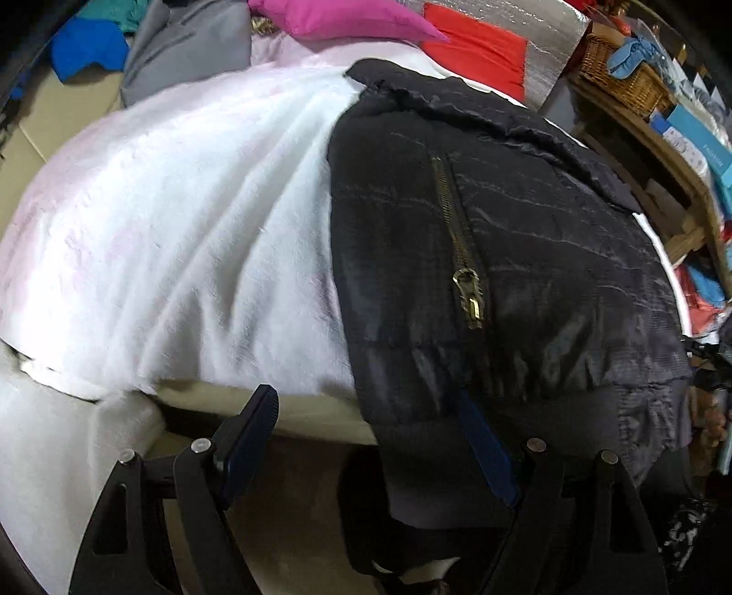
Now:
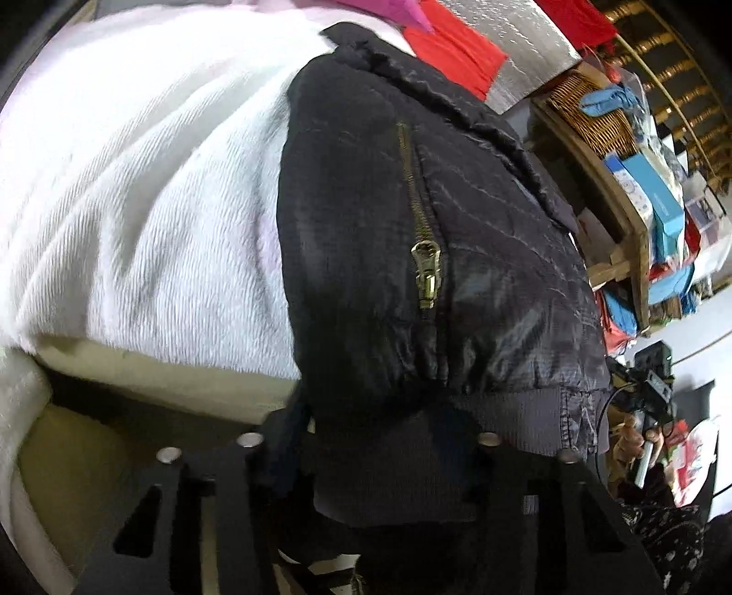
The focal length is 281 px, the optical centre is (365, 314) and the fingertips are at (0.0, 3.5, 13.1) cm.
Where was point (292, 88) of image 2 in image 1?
[328, 154]
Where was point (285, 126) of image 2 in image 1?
[328, 194]
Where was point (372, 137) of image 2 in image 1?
[404, 185]
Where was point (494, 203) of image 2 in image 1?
[538, 211]
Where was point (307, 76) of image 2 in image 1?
[336, 142]
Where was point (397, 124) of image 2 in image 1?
[431, 159]
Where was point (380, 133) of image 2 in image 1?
[412, 178]
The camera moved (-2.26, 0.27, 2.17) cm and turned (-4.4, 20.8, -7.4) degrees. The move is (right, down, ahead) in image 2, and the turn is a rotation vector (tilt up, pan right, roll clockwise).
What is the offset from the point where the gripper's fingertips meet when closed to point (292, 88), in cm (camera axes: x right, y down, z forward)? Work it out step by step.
In image 1: (328, 154)
Lens distortion: too large to triangulate
Depth by eye ≈ 12.0 cm
Right of the camera ≈ -4.3 cm
Down from the camera ≈ -13.2 cm
From the fingertips = (right, down, depth) − fingertips = (-4.3, -13.2, 12.0) − (0.0, 3.5, 13.1) = (-4.3, -16.7, -1.1) cm
If I closed now, would that point be between the fingertips? no
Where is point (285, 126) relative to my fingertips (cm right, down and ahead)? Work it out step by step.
In image 1: (328, 194)
Lens distortion: too large to triangulate
Depth by eye ≈ 11.7 cm
Right of the camera ≈ -4.2 cm
Down from the camera ≈ -9.8 cm
From the fingertips = (right, down, depth) − fingertips = (-4.2, -9.8, 11.7) − (0.0, 3.5, 13.1) = (-4.2, -13.3, -1.4) cm
If I closed now, would that point be between the fingertips? no
